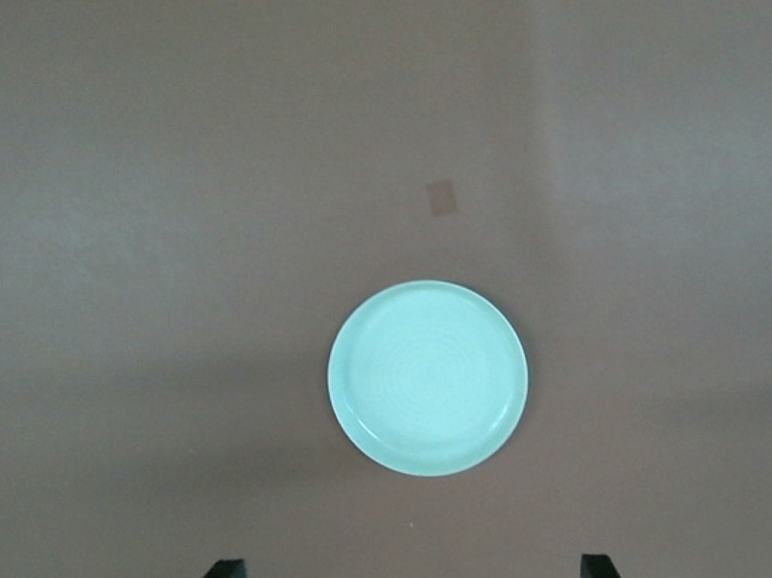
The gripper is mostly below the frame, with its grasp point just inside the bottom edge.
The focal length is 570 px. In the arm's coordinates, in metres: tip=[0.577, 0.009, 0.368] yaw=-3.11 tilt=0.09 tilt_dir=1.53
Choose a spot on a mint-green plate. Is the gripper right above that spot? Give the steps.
Mint-green plate: at (426, 363)
Spot straight below the gripper: (444, 352)
Offset right in the picture: about -0.016 m
Offset up in the picture: about -0.010 m
Picture right, in the arm's axes = (cos(yaw), sin(yaw)) = (cos(-3.11), sin(-3.11)) = (-1.000, -0.032)
Picture up, in the arm's axes = (-sin(yaw), cos(yaw)) = (0.032, -1.000)
Move = offset right * picture right + offset up * picture up = -0.016 * (-1.000, -0.032) + (-0.010) * (0.032, -1.000) = (0.016, 0.011) m
Target = tip + move = (0.577, 0.009) + (0.016, 0.011) = (0.593, 0.020) m
Length of the move = sqrt(0.016^2 + 0.011^2) = 0.019 m
Lined up (within 0.02 m)? 0.019 < 0.02, so yes
